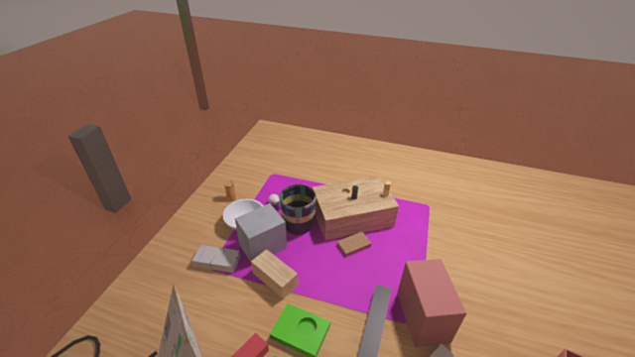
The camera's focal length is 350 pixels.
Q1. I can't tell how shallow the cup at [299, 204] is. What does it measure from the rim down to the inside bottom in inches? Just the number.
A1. 3.0

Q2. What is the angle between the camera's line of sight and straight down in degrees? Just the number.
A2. 51

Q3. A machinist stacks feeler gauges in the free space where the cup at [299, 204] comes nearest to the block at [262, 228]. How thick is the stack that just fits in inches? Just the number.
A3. 0.7

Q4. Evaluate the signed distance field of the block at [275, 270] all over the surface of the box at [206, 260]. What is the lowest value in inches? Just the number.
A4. 1.4

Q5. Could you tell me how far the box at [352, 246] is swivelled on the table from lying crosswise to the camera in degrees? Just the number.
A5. 27

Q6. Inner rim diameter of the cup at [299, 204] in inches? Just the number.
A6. 2.7

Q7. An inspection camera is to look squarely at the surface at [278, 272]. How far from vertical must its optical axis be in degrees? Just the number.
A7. 0

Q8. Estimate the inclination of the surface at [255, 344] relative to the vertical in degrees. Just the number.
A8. 90

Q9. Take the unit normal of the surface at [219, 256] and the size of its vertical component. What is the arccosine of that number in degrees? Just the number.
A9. 0

